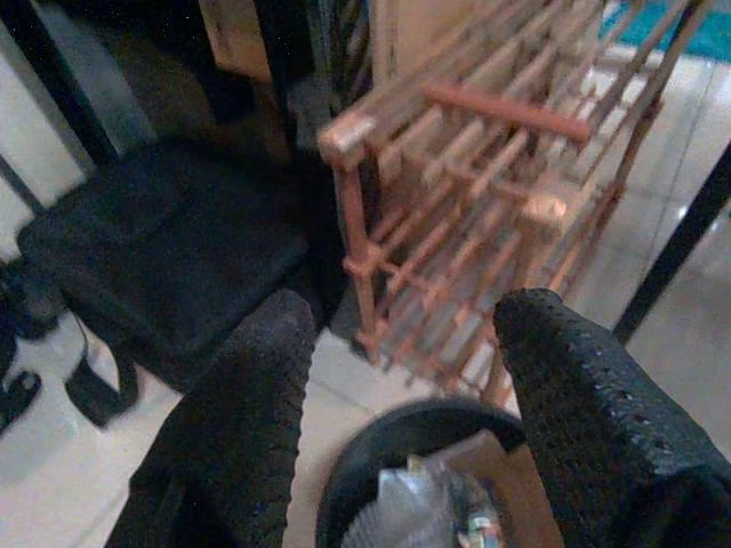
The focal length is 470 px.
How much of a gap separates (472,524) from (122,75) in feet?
3.167

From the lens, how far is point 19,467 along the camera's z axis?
683 millimetres

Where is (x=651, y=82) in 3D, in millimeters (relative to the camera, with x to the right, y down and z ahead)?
(280, -189, 456)

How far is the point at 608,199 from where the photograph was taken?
0.755m

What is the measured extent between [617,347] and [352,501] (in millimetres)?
453

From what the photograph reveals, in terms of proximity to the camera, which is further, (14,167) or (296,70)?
(14,167)

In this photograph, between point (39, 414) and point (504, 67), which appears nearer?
point (504, 67)

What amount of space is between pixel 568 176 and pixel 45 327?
0.866 meters

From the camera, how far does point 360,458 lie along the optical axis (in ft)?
1.508

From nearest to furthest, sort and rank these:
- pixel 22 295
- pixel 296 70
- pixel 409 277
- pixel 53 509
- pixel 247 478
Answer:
pixel 247 478 < pixel 296 70 < pixel 409 277 < pixel 53 509 < pixel 22 295

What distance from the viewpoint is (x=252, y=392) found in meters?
0.069

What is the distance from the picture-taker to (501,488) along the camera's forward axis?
0.447 metres

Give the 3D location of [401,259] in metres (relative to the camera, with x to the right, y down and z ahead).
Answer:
(0.046, -0.019, 0.665)

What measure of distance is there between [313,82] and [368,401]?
0.464m

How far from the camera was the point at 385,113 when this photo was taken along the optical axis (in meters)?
0.448

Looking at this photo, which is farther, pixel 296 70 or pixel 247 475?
pixel 296 70

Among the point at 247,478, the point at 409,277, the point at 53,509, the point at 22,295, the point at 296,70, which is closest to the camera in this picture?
the point at 247,478

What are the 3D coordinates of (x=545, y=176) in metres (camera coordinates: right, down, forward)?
(0.139, -0.076, 0.365)

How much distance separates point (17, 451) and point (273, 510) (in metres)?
0.847

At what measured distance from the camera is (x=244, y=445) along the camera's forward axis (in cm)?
6.3

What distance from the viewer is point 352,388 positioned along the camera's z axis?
2.363 ft

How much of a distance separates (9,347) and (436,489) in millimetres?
761

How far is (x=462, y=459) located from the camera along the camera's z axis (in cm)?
46.4
